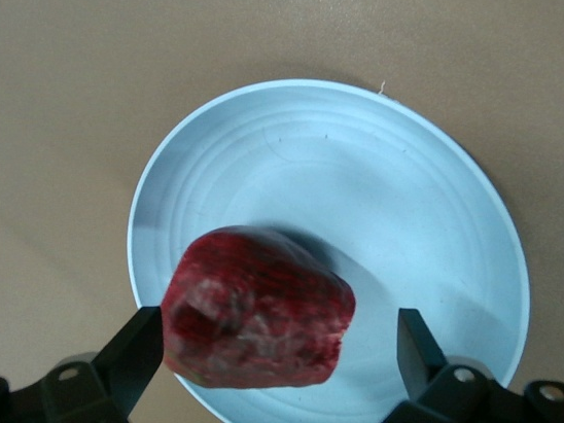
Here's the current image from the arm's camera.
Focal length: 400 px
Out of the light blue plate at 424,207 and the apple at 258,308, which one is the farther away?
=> The light blue plate
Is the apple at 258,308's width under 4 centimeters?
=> No
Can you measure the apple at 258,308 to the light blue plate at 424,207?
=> Approximately 8.8 centimeters
